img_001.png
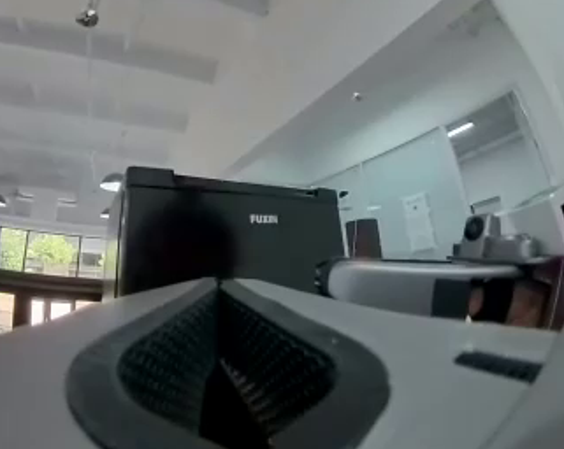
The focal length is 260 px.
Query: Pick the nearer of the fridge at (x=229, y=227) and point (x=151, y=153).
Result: The fridge at (x=229, y=227)
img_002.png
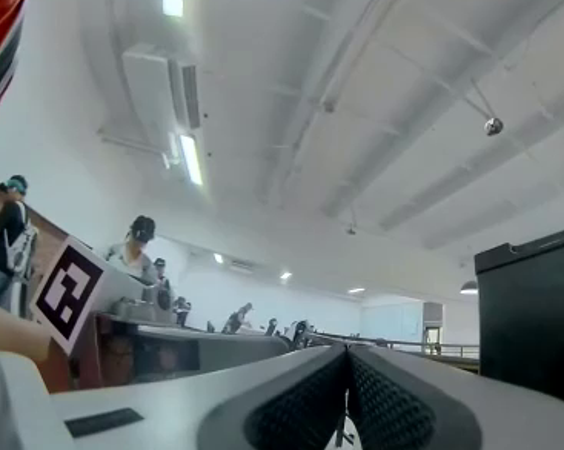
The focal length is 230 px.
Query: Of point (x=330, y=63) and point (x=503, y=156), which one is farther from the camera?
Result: Point (x=503, y=156)
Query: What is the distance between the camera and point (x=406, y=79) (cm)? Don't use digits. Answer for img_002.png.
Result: Two hundred sixteen centimetres
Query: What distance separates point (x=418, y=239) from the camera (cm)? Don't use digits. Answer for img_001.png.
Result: Three hundred forty-nine centimetres
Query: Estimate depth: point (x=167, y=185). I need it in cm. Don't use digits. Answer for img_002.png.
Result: Five hundred twenty-one centimetres
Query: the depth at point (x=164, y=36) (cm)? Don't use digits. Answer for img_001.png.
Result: Two hundred sixty centimetres
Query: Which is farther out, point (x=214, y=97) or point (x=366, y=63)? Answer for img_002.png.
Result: Point (x=214, y=97)
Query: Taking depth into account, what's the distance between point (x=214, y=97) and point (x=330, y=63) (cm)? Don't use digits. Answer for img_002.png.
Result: One hundred seventy-two centimetres
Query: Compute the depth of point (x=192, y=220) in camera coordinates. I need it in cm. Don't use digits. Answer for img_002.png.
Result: Five hundred twenty centimetres
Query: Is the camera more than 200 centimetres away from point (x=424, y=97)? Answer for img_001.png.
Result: Yep
